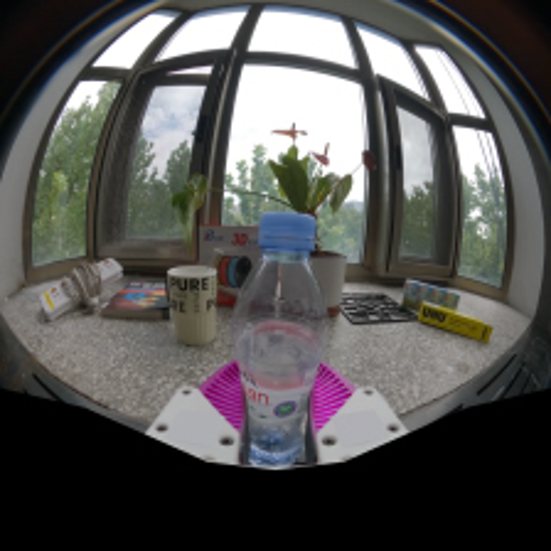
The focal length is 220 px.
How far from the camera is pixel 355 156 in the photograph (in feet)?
2.741

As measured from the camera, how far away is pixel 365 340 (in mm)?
406

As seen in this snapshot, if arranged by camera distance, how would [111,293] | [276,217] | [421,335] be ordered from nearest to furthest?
[276,217], [421,335], [111,293]

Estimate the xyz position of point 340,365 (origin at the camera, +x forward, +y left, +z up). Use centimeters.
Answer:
(32.5, -10.8, -15.0)

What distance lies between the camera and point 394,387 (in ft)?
0.834

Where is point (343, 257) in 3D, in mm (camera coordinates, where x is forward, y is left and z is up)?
(527, -170, 45)

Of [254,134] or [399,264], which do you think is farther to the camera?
[399,264]

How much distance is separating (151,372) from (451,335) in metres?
0.655

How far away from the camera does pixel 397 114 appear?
674 mm

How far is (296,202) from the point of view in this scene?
49.6 cm

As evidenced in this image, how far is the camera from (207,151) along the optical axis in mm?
674

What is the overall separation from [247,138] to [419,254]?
100.6cm

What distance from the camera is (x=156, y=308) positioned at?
1.422ft

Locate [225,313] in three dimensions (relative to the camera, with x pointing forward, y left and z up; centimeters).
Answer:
(51.3, 12.5, -9.5)

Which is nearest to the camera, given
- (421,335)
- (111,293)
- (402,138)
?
(421,335)

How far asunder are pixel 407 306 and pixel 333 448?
2.233ft

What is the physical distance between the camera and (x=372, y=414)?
0.246 ft

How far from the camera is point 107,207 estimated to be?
71.3 centimetres

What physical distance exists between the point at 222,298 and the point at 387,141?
3.052 feet

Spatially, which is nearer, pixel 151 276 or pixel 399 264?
pixel 151 276

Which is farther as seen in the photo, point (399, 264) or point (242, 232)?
point (399, 264)

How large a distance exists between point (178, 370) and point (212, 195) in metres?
0.711

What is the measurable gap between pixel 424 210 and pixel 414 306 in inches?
24.50
